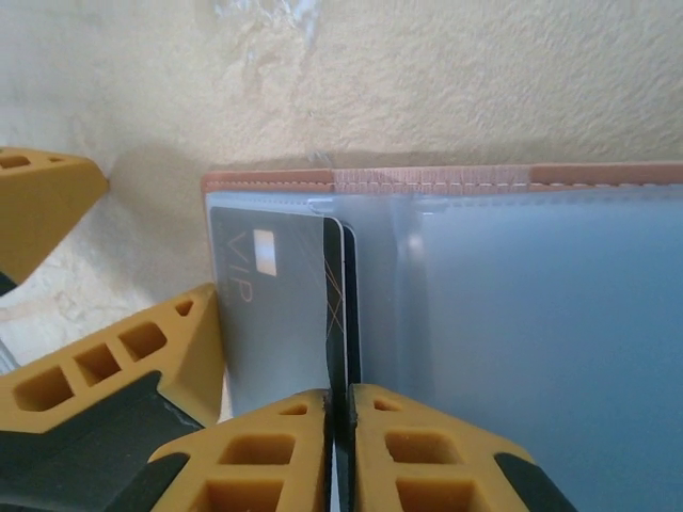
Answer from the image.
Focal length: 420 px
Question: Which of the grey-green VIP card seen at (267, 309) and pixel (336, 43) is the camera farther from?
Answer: The grey-green VIP card seen at (267, 309), it's more distant.

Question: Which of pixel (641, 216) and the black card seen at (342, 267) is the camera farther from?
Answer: The black card seen at (342, 267), it's more distant.

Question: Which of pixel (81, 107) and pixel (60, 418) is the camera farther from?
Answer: Pixel (81, 107), it's more distant.

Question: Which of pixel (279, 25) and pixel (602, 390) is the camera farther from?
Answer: Pixel (279, 25), it's more distant.

